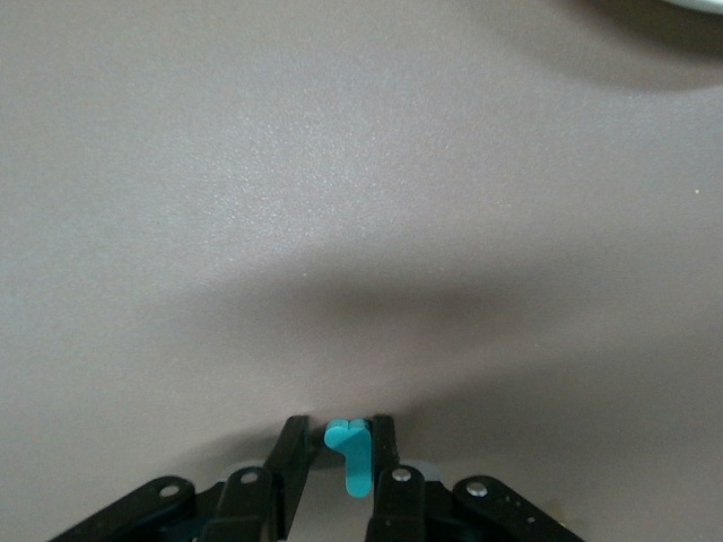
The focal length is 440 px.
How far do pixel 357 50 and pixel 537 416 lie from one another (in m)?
0.143

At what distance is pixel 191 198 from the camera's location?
151 millimetres

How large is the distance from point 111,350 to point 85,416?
0.085 feet

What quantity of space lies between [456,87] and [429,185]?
35 millimetres

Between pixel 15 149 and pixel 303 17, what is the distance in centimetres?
10.8

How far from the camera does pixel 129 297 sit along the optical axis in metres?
0.153

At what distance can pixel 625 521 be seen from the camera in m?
0.161

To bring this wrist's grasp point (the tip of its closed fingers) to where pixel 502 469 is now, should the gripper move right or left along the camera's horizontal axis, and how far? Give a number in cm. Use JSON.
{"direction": "right", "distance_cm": 6.0}

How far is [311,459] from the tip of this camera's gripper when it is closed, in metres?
0.012

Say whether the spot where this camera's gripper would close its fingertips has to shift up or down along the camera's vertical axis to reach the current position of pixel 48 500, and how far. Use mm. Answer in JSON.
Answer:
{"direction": "down", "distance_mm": 19}

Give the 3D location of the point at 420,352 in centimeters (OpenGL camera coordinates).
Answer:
(2.0, -2.7, -15.6)

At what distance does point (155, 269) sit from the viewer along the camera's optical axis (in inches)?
5.99

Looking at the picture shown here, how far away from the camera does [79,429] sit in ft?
0.511

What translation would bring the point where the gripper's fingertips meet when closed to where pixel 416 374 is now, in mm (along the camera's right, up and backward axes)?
(29, 27, 8)

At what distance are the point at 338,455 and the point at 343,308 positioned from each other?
0.054m

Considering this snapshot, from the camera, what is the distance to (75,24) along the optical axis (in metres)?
0.146

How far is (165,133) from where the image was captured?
0.149 metres

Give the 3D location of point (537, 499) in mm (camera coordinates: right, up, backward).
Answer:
(63, -83, -160)

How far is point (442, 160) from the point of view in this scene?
5.94 inches

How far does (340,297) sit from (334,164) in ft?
0.151

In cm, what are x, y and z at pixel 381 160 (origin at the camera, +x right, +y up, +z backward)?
(0.6, 4.0, -15.1)

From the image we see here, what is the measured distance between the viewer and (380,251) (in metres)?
0.153
